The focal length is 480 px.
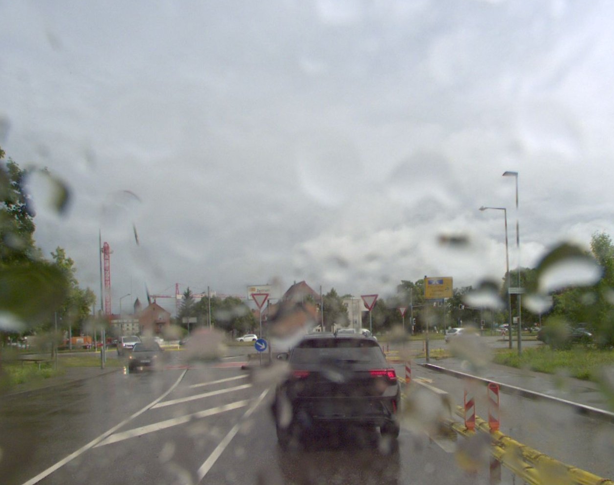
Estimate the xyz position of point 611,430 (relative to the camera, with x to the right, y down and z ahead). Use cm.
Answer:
(462, 279, 681)

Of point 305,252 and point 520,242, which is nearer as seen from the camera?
point 520,242

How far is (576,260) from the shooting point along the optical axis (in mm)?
25303

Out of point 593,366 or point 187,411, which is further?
point 593,366

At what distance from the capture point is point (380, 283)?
21.3m

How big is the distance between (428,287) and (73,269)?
27505 millimetres

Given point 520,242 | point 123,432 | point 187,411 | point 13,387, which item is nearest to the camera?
point 123,432

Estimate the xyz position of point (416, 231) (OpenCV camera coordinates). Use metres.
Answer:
(5.82, -0.48, 25.89)

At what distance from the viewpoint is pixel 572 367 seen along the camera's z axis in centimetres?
1396

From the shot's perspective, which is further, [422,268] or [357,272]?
[422,268]

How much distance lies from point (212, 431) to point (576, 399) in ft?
23.9

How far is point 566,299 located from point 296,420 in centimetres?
2361

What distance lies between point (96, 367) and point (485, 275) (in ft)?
79.0

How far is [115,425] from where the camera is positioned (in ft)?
26.3

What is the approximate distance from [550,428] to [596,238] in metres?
22.6

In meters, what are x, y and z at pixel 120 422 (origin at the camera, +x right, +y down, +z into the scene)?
(-3.46, 3.26, 8.36)

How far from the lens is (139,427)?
25.6 ft

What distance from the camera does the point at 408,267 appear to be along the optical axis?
84.9ft

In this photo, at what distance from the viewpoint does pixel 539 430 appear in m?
6.47

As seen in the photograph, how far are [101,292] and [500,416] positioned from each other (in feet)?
106

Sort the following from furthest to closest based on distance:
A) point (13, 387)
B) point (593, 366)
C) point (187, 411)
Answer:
point (13, 387) → point (593, 366) → point (187, 411)

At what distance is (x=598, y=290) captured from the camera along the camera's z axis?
931 inches

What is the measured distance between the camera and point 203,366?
25204 mm
